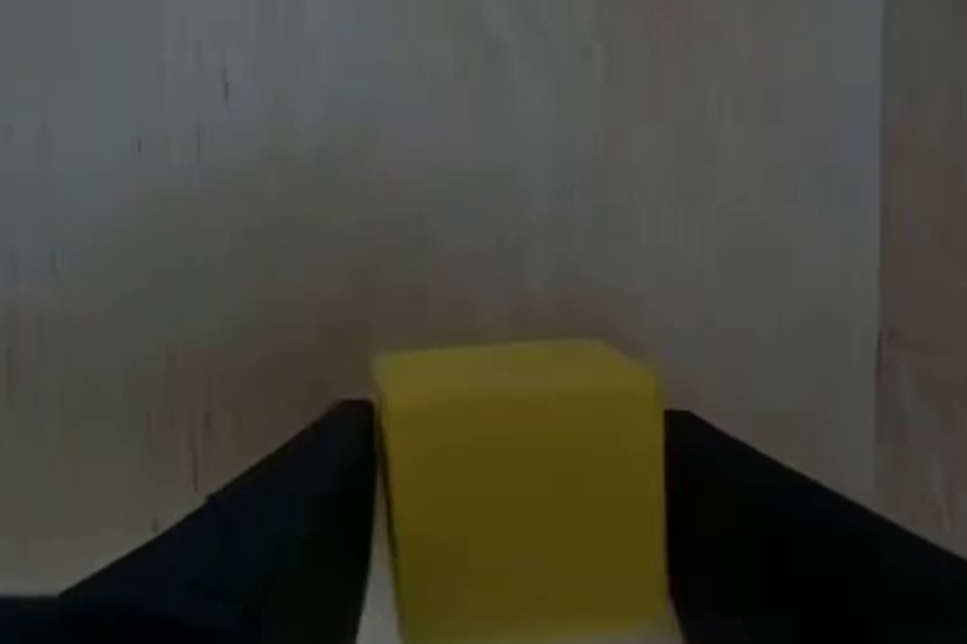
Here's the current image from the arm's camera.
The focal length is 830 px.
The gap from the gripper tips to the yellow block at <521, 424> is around 0.8 in.
